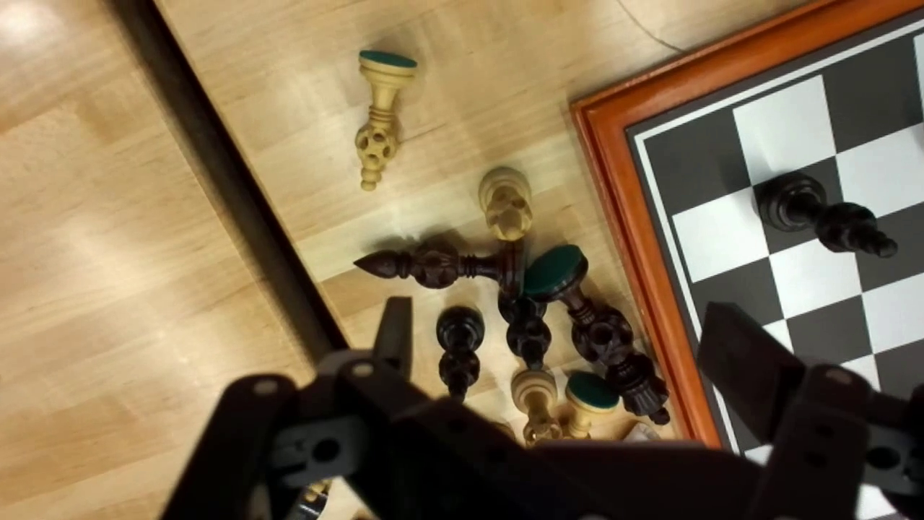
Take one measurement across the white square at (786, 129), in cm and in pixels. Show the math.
Real span ~ 3.8 cm
Opposite edges: (774, 93), (800, 168)
Span in the image = sqrt((800 - 774)**2 + (168 - 93)**2) = 79 px
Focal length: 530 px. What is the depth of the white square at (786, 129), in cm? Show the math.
Distance from the camera = focal length * real span / span in the image = 530 * 3.8 / 79 = 25.5 cm
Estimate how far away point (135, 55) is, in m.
0.26
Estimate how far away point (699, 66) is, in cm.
24.0
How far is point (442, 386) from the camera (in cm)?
32.5
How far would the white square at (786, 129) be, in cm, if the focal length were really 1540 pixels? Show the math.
Distance from the camera = focal length * real span / span in the image = 1540 * 3.8 / 79 = 74.1 cm
